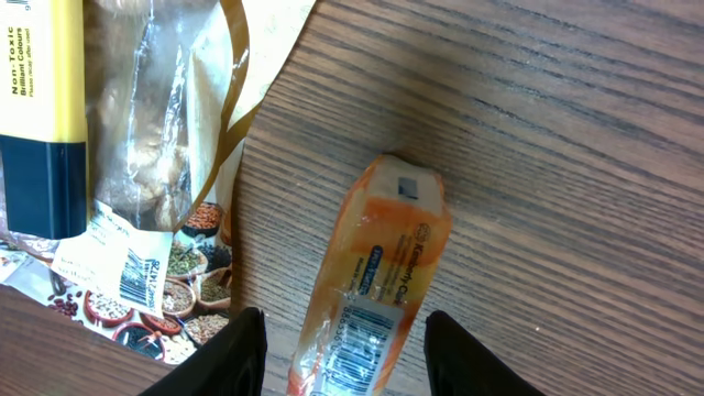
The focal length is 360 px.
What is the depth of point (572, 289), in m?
0.128
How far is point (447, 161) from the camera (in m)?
0.127
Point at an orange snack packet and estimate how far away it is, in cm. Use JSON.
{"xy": [380, 276], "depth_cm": 8.6}
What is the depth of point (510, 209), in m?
0.126
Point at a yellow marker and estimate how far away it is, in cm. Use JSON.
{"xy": [44, 100], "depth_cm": 11.2}
